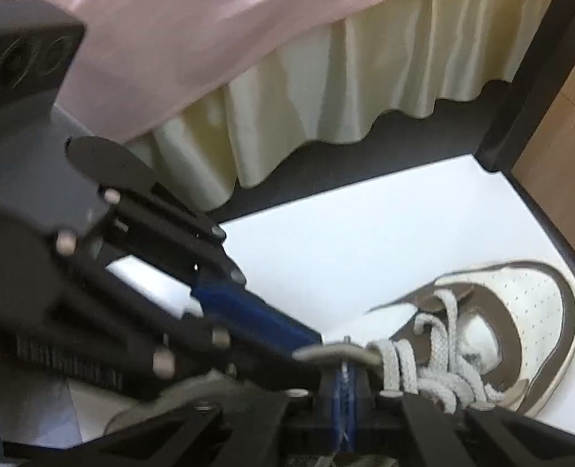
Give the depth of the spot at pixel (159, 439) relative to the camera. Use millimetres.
75 mm.
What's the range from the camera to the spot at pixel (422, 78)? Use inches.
24.5 in.
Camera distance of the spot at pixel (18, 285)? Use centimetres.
10.4 cm.
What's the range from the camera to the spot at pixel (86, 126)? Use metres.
0.443 m.
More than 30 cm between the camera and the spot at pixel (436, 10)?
Yes.
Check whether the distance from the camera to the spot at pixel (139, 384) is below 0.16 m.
Yes.
